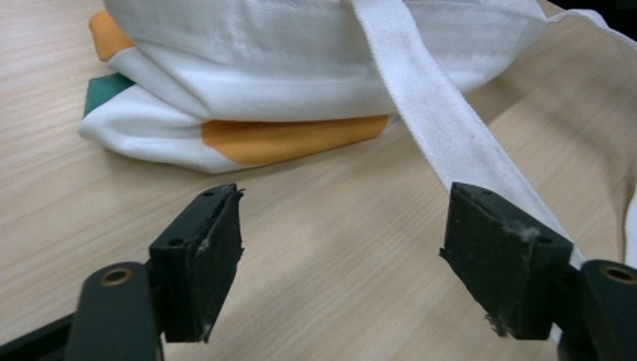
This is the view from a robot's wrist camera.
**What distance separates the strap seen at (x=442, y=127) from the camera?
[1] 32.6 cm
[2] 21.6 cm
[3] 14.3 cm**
3

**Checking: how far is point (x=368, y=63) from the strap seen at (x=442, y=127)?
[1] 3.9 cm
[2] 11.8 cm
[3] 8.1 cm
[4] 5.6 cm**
4

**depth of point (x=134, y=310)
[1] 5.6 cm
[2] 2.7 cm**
1

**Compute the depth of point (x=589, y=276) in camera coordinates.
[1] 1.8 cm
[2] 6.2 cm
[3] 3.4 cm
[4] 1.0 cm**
2

